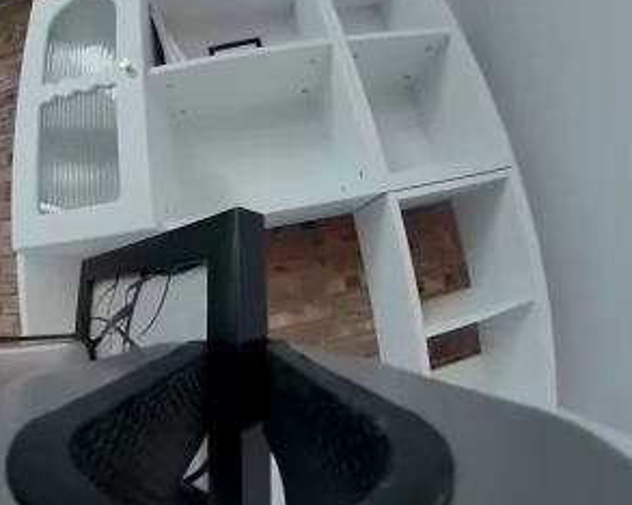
Operator: Between the black bar at (238, 361) and the point at (31, 154), which is at greater depth?
Robot: The point at (31, 154)
Operator: What's the distance between the black bar at (238, 361) and the point at (31, 154) in cm?
Robot: 65.9 cm
Operator: is the point at (255, 111) behind the point at (497, 145) depth-wise
Answer yes or no.
Robot: Yes
Operator: Estimate the true distance between the point at (255, 111) and the point at (115, 406). Answer in cm.
Robot: 84.0 cm
Operator: Find the distance between the point at (205, 33) and the camera. Answer in cm.
Robot: 76.2 cm
Operator: The point at (419, 149) and the point at (214, 26): distance in cm?
Robot: 69.0 cm
Operator: Please determine how far apart the point at (205, 33) and the point at (497, 145) are. Answer in cm.
Robot: 81.5 cm
